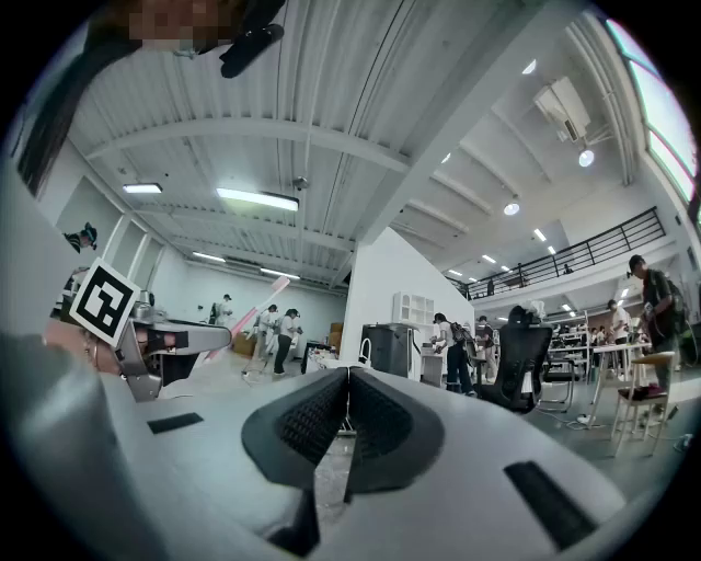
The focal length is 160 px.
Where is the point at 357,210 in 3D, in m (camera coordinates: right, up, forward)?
(0.096, 1.091, 2.306)

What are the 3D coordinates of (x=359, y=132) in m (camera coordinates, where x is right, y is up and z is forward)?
(0.082, 1.445, 1.228)

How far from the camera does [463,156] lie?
12.273ft

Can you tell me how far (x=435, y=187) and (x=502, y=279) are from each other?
448.0 cm

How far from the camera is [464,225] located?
6.476 m

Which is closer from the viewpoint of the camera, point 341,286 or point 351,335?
point 351,335

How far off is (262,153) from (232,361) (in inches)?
165.96

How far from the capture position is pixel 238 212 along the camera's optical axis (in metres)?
2.534

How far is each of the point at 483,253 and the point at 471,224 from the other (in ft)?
5.369

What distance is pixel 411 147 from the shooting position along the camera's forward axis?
127.2cm

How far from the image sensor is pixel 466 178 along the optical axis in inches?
174.96

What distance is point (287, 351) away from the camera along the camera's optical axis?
337.2 centimetres

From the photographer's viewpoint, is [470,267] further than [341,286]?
Yes

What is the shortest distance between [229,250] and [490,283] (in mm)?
9461

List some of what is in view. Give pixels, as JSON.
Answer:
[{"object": "pink toothbrush", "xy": [248, 318]}]

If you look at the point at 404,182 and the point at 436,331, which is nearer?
the point at 404,182

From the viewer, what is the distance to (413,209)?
6.028 meters

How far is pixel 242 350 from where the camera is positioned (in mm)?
4079
